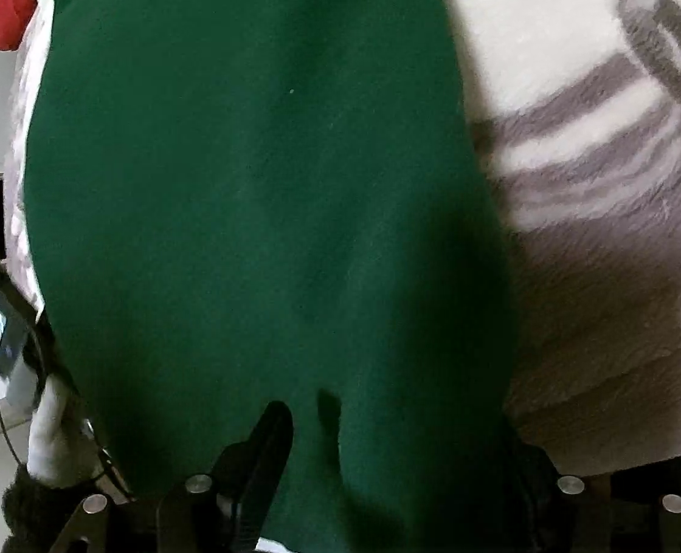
Q1. Give an estimate of the distance between pixel (x=239, y=430) and pixel (x=126, y=156). Give it in inches. Digits only.
A1. 7.7

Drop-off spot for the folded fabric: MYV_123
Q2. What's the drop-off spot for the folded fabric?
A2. The drop-off spot for the folded fabric is MYV_123.

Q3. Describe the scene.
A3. A large piece of dark green fabric lies over a fuzzy cream and grey-brown blanket, filling much of the view. Black gripper parts with round metal fasteners show along the bottom edge. At the left there are a dark cable, a pale object that looks like a hand with a dark fuzzy cuff, and a bit of red in the top corner.

Q4. which is nearer, pixel (x=126, y=156) or the green garment at pixel (x=265, y=175)
A4. green garment at pixel (x=265, y=175)

Q5. how about pixel (x=125, y=267), is it farther than 4 in from the camera
True or false?
A5. true

Q6. Is pixel (x=186, y=279) or pixel (x=300, y=209) the nearer one?
A6. pixel (x=300, y=209)

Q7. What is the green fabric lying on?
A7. The green fabric is lying on a fuzzy cream and grey-brown blanket.

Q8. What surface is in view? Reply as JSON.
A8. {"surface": "soft, fuzzy blanket with a cream and grey-brown pattern"}

